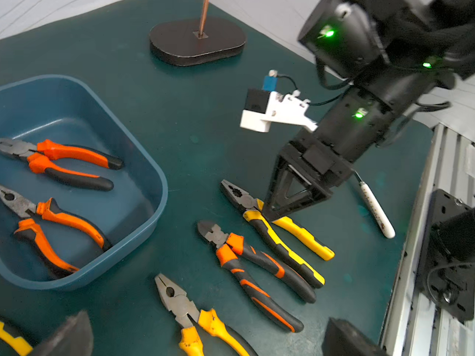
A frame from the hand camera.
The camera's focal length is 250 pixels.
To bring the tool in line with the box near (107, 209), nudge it left.
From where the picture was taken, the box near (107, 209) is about 308 mm away.
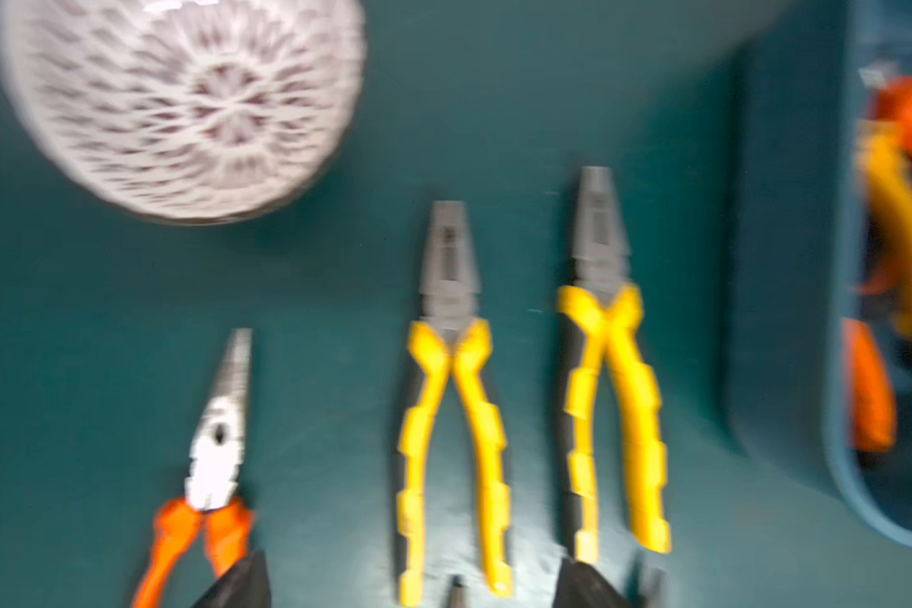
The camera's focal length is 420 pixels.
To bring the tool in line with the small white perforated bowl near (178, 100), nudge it left.
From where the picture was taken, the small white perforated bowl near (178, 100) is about 174 mm away.
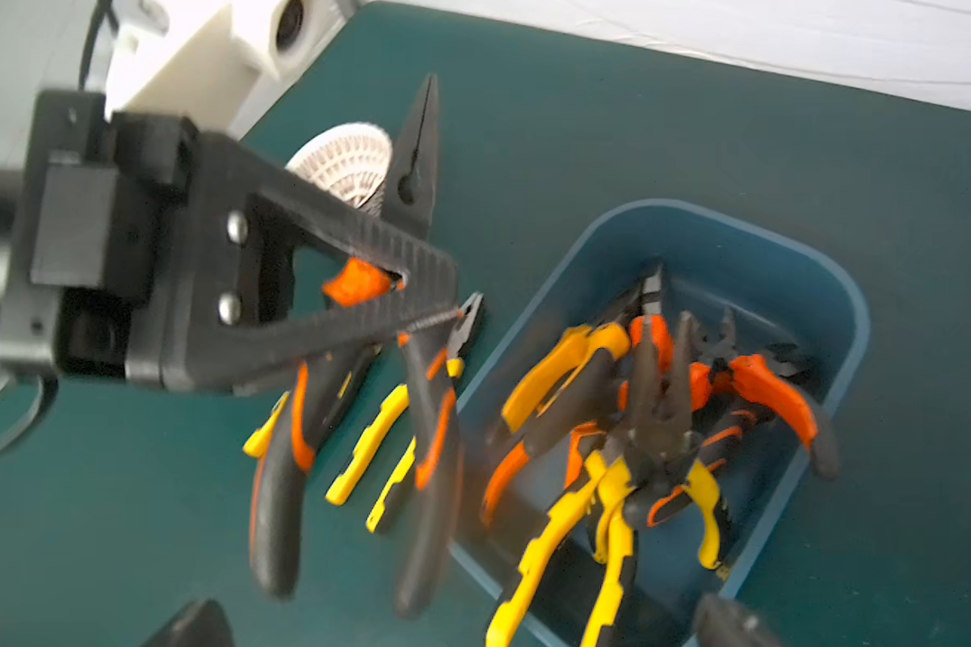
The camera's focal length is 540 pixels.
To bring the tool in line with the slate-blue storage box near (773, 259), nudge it right.
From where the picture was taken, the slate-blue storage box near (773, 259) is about 315 mm away.
